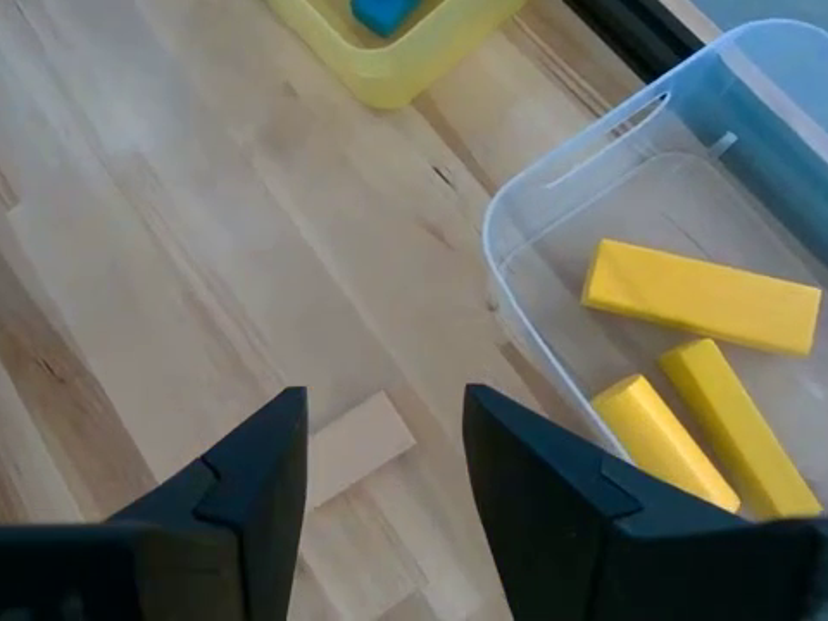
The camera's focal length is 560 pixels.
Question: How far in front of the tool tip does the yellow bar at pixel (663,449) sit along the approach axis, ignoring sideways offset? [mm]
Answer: 94

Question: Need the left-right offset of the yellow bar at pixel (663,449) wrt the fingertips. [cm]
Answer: 12.1 to the right

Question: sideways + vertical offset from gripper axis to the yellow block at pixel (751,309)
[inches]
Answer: 6.5 to the right, 1.0 down

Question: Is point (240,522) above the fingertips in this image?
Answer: no

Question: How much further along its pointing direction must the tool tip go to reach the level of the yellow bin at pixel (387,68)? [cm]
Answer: 18.1

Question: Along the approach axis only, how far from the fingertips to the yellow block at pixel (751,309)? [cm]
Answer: 12.5

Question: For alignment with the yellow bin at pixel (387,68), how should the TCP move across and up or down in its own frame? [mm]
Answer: 12 to the right, 70 up

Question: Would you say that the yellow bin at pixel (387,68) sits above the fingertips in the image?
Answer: yes

